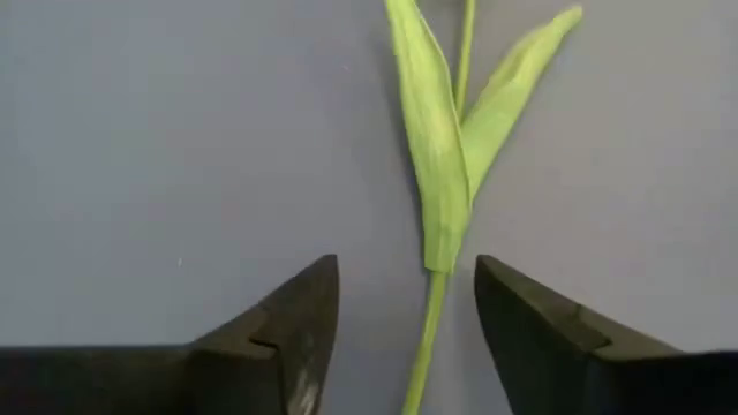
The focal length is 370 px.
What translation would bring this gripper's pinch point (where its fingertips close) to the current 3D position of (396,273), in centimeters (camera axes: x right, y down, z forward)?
(-0.3, 0.3, 1.4)

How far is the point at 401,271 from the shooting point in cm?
12.3

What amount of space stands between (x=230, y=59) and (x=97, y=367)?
152 mm

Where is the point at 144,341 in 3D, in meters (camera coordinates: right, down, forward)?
(-0.078, 0.045, 0.125)

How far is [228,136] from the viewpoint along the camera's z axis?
0.481 feet

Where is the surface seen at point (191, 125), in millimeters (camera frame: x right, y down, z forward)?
(-74, -34, 150)

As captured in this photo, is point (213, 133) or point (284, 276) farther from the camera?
point (213, 133)

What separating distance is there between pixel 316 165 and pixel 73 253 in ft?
0.322

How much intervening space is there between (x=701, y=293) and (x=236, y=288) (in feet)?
0.481

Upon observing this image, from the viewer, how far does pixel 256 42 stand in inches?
6.29

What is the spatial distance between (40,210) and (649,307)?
0.725ft

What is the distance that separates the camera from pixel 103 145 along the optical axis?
0.153 m

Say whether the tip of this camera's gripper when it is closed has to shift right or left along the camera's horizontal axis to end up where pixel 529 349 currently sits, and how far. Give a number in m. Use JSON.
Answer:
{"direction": "right", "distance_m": 0.021}

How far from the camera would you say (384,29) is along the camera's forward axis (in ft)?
0.504

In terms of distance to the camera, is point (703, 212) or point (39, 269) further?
point (39, 269)

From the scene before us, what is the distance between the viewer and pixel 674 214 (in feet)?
0.388

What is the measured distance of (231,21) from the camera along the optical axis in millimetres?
165

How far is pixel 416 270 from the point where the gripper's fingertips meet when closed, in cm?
1.4

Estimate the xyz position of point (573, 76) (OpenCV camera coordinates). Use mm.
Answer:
(74, -49, 137)

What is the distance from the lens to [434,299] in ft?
0.388

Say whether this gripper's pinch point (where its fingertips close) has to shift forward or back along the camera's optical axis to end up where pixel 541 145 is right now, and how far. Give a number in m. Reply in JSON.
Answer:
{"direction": "forward", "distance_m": 0.021}

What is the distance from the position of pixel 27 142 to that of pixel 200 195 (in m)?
0.088

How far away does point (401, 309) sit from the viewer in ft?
0.391

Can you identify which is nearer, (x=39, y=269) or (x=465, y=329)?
(x=465, y=329)

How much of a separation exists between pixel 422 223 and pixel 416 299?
0.084ft
